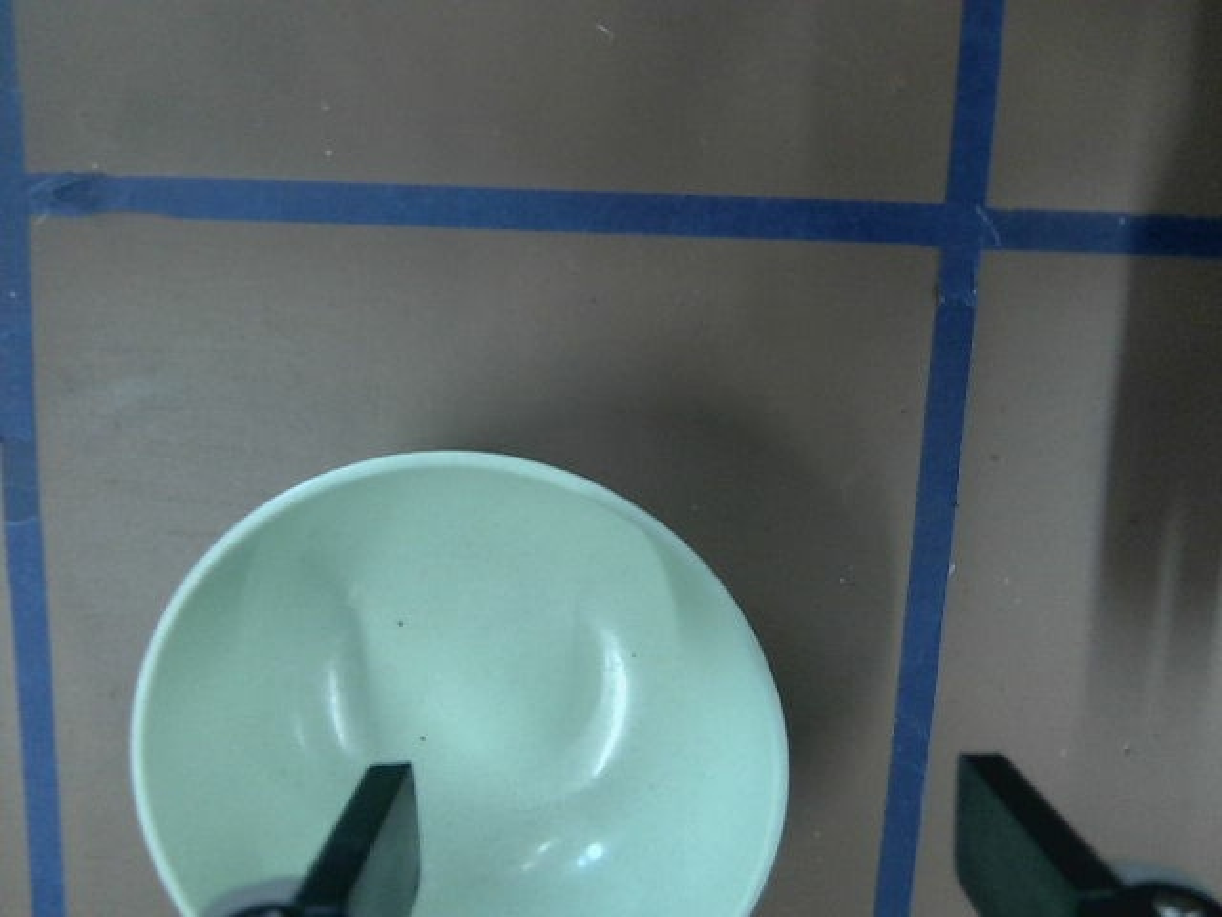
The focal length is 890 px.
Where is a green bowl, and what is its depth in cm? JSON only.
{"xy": [468, 616], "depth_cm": 22.7}
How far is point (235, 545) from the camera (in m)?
0.175
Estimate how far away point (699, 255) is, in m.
0.216
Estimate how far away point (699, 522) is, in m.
0.227
